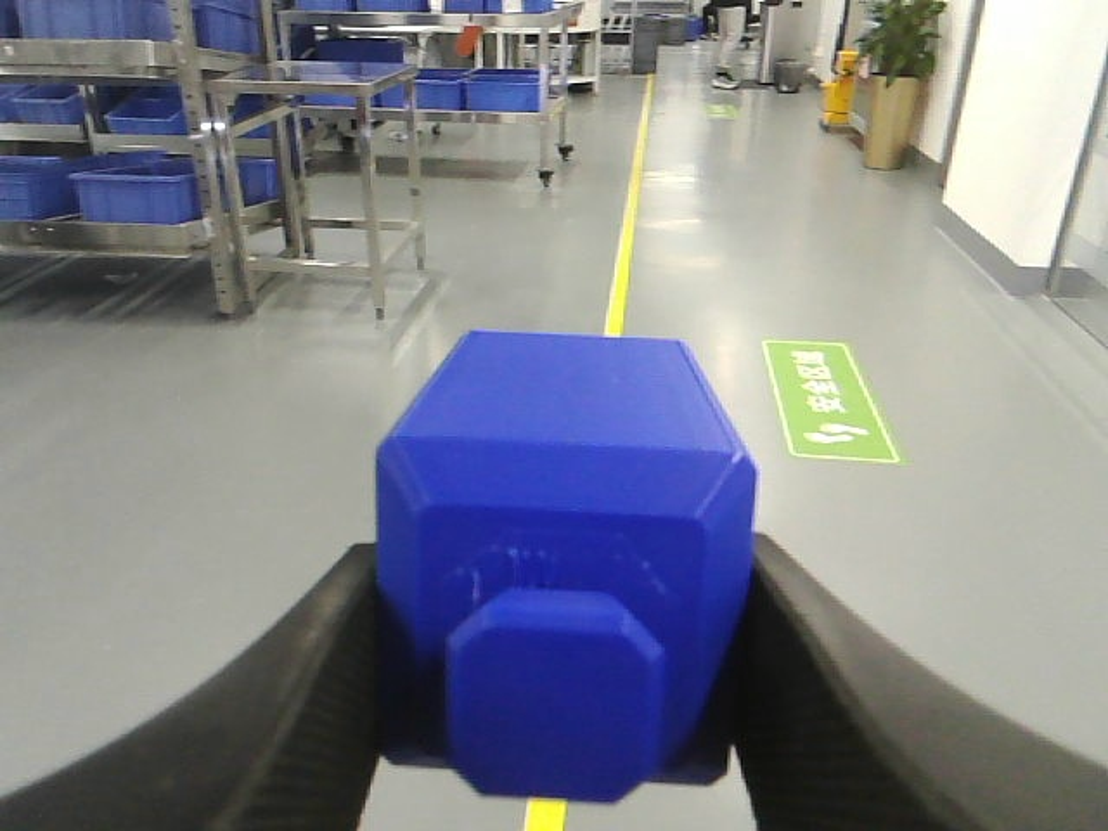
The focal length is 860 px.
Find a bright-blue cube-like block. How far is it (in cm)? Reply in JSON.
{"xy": [563, 502], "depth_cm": 10.2}
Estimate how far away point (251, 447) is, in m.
2.17
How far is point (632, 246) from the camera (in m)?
3.78
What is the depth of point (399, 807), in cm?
124.6
